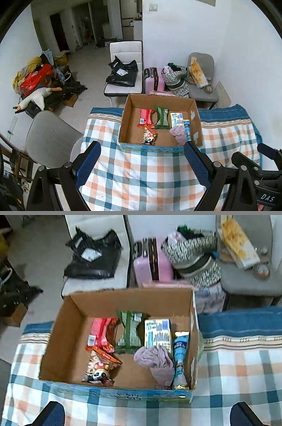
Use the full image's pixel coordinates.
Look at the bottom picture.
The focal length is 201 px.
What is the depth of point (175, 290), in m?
0.48
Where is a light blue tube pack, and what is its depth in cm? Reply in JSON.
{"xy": [179, 358], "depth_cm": 46.7}
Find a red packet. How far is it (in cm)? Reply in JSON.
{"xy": [100, 328], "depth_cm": 53.8}
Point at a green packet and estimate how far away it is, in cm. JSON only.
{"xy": [128, 334], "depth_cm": 50.8}
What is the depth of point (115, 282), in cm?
113.1
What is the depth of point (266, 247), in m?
1.05
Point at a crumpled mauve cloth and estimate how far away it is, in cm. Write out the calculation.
Position in the image: (156, 359)
Endpoints: (142, 346), (173, 379)
Apparent size = sqrt((173 - 142)^2 + (379 - 346)^2) = 45 px
Actual size ≈ 10.1 cm
Depth = focal length * actual size / apparent size = 201 * 10.1 / 45 = 45.1 cm
